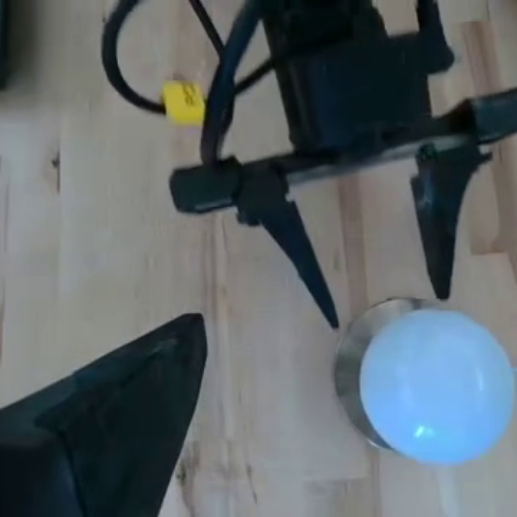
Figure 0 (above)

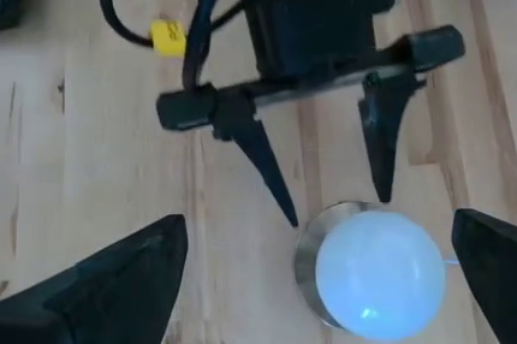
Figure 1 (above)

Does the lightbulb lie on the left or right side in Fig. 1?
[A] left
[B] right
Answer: [B]
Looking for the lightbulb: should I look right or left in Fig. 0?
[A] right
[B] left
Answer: [A]
